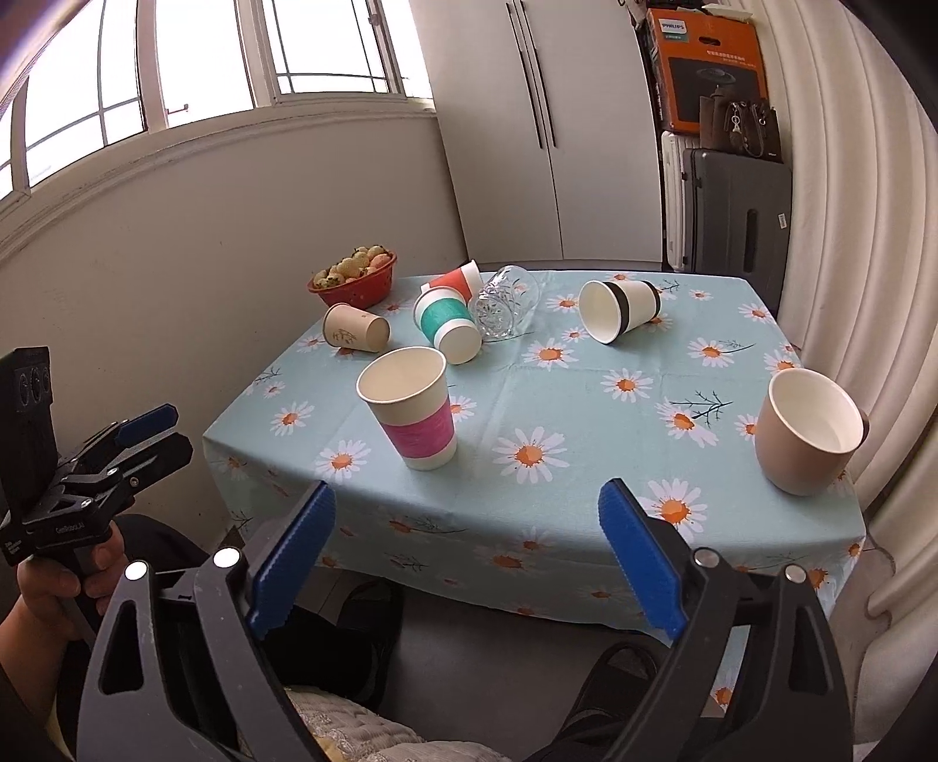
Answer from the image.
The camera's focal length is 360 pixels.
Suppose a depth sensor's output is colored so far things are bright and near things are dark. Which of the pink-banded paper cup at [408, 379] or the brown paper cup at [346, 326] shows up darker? the pink-banded paper cup
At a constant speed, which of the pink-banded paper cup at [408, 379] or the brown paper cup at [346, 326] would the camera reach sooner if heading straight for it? the pink-banded paper cup
